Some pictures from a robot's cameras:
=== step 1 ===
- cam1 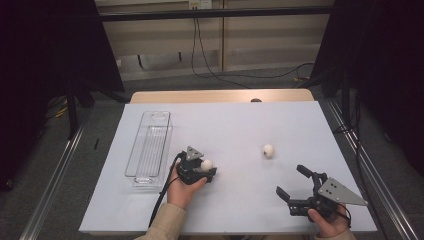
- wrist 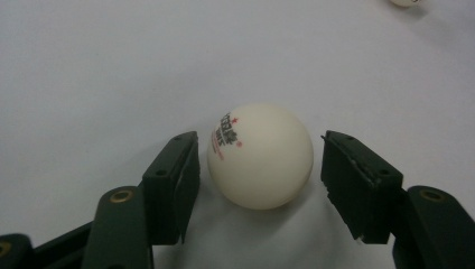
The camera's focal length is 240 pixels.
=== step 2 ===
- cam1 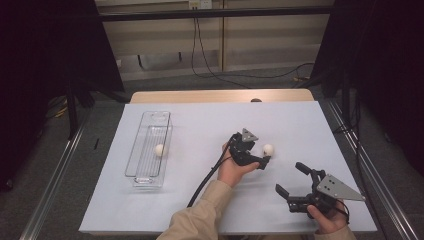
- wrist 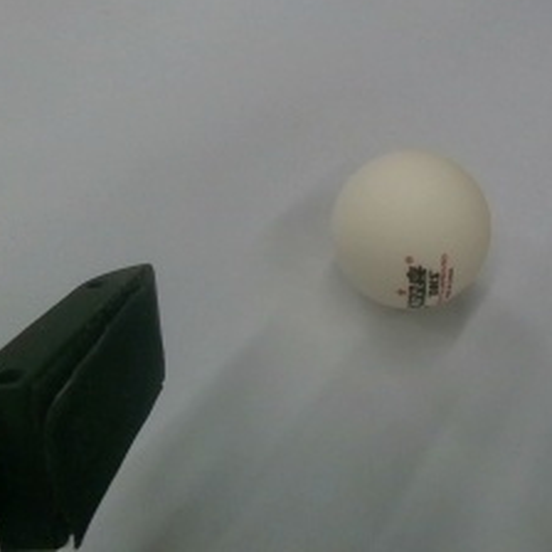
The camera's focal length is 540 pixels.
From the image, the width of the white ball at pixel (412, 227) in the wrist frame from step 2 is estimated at 3.8 centimeters.
